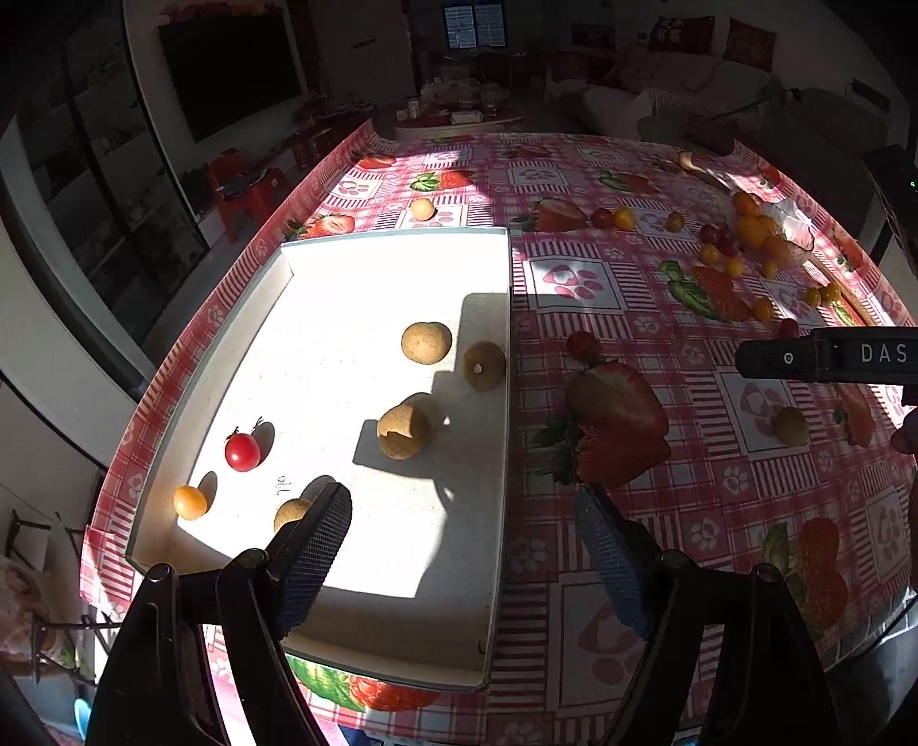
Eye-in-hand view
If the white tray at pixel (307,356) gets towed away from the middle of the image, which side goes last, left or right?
Right
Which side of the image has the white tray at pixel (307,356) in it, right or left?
Left
